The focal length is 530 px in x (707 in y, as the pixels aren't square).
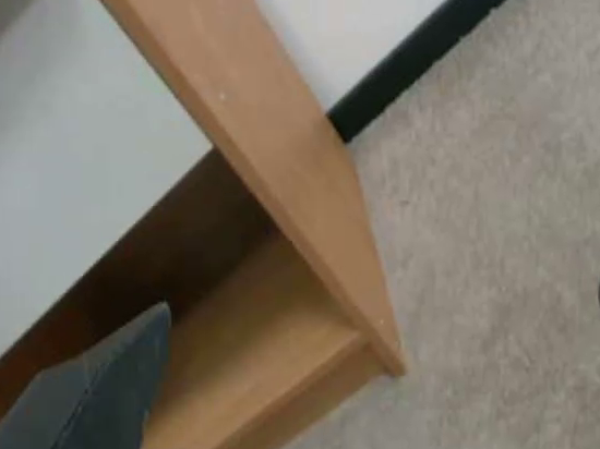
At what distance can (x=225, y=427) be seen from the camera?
1.961ft

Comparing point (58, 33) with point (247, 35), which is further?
point (247, 35)

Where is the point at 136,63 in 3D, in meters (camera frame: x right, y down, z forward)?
(-0.115, -0.086, 0.393)

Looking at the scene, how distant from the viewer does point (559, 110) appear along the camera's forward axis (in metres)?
0.621

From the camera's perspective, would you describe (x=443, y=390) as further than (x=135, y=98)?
Yes

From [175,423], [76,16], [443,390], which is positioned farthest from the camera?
[175,423]

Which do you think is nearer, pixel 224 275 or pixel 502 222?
pixel 502 222

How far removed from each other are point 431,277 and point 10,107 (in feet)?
1.419

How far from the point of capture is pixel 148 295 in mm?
839

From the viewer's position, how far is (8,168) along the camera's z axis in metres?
0.418

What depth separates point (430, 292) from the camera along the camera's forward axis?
0.600m

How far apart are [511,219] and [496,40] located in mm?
259

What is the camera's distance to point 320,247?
19.68 inches

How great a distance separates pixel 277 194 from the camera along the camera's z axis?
1.518ft

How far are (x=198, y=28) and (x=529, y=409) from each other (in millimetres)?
389

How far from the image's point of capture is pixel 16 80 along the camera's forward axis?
0.386 m

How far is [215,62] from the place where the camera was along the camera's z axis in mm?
468

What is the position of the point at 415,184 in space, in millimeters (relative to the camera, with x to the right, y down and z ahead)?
(157, -41, 709)

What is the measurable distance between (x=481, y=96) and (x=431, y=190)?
130 mm

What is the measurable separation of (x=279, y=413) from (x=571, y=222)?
0.359 m

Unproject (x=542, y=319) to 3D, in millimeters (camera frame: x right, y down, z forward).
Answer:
(240, 70, 500)

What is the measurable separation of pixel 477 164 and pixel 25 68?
49.8cm

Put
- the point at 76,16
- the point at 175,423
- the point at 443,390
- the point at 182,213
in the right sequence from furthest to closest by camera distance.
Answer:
the point at 182,213
the point at 175,423
the point at 443,390
the point at 76,16
